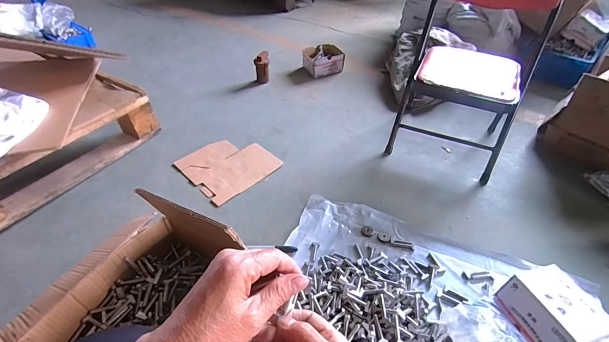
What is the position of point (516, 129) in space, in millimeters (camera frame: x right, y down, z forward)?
(779, -153, 1200)

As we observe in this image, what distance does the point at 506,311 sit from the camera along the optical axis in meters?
0.676

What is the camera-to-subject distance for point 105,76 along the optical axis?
1177 mm

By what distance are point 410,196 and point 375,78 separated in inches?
29.64

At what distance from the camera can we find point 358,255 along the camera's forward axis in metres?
0.811

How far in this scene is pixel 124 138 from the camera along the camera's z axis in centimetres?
114.6

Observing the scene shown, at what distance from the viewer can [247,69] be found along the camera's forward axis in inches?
61.25

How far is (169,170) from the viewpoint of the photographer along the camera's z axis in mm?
1066

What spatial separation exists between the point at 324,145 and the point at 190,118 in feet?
1.782

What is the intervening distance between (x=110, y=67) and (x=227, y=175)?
93.8 centimetres

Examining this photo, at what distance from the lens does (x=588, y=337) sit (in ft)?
1.934

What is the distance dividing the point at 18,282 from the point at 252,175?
62.8cm

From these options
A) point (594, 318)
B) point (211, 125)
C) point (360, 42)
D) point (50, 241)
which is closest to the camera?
point (594, 318)

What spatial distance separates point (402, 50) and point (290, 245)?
1037mm

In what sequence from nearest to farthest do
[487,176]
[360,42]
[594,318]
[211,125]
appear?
[594,318]
[487,176]
[211,125]
[360,42]

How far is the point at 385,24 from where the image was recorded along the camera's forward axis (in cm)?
199.0

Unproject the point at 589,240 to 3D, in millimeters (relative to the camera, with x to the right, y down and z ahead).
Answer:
(743, 181, 852)

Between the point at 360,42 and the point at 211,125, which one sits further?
the point at 360,42

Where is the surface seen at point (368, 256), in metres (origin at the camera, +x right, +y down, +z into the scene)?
(0.160, 0.212, 0.811)

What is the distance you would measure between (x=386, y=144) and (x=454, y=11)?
85.3 cm

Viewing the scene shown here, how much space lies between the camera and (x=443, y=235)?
0.860 metres

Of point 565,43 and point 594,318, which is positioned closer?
point 594,318
